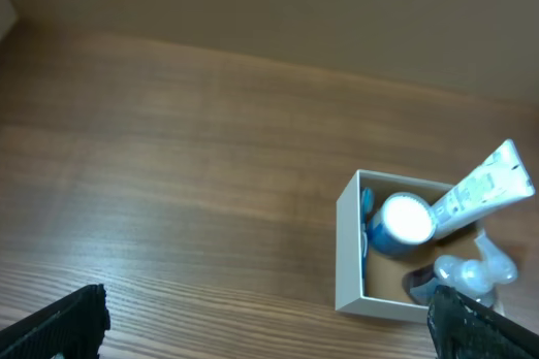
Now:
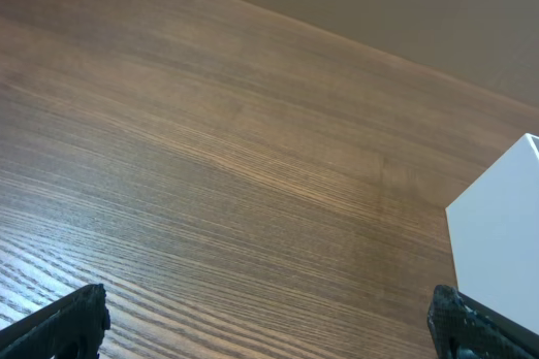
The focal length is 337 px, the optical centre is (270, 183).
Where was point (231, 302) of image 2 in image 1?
[219, 281]
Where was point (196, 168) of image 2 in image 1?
[190, 212]
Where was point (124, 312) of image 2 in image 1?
[173, 295]
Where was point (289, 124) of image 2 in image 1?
[239, 164]
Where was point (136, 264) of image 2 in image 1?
[173, 272]
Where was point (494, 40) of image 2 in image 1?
[384, 51]
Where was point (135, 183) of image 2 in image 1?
[161, 229]
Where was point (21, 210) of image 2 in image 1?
[113, 258]
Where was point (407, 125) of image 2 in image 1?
[319, 140]
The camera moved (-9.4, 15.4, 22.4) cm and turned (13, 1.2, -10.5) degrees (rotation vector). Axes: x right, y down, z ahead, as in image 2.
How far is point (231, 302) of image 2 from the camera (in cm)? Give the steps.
Match in image 1: (219, 281)
Lens distortion: small
Without the rotation = (219, 281) rotated by (-13, -1.2, 10.5) degrees = (180, 358)
Shift in y = 358 - 302 = 56 px
Pixels from centre = 358 - 183 = 175 px
Depth = (focal length × move down - pixels from centre × move ahead) / shift = (337 × 15.4 - 175 × 22.4) / 56 = (5189.8 - 3920) / 56 = 1269.8 / 56 = 22.7 cm
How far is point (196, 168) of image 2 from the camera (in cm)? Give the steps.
Match in image 1: (190, 212)
Lens distortion: small
Without the rotation = (190, 212) rotated by (-13, -1.2, 10.5) degrees = (168, 275)
Shift in y = 275 - 168 = 107 px
Pixels from centre = 275 - 183 = 92 px
Depth = (focal length × move down - pixels from centre × move ahead) / shift = (337 × 15.4 - 92 × 22.4) / 107 = (5189.8 - 2060.8) / 107 = 3129 / 107 = 29.2 cm
